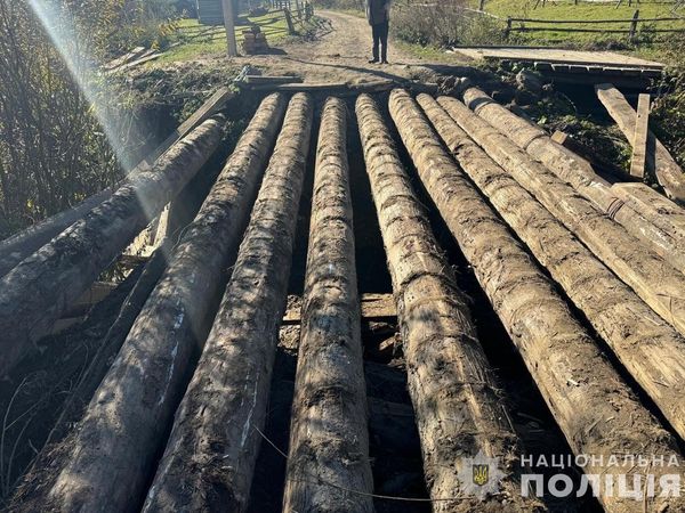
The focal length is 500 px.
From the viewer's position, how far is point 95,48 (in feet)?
23.9

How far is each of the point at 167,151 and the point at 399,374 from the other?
18.5 ft

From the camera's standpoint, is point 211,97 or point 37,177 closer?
point 37,177

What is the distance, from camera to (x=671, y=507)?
2.09 metres

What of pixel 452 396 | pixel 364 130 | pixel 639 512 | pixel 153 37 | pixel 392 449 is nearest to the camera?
pixel 639 512

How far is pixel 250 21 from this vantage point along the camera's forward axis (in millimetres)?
28469

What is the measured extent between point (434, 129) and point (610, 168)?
2863mm

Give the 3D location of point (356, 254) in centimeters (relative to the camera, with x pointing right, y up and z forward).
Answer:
(20, 2, 690)

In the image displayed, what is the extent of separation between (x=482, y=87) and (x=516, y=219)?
670cm

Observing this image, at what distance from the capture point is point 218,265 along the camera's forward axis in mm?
4828

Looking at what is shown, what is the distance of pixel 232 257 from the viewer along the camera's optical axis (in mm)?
5457

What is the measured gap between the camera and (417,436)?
3412 mm

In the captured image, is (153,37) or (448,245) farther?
(153,37)

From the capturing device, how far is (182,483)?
242 cm

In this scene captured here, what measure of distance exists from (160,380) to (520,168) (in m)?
4.88

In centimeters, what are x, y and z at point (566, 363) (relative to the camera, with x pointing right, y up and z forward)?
(132, -63, 291)

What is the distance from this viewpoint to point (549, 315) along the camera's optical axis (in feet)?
10.8

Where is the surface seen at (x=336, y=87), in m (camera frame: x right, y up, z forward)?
(-0.14, 3.77, 11.01)

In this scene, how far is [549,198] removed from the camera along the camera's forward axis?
5.34 m

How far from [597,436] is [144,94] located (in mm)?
11390

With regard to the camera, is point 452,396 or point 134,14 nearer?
point 452,396

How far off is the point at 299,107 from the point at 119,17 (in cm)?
342

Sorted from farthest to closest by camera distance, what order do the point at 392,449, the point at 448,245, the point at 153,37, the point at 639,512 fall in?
1. the point at 153,37
2. the point at 448,245
3. the point at 392,449
4. the point at 639,512
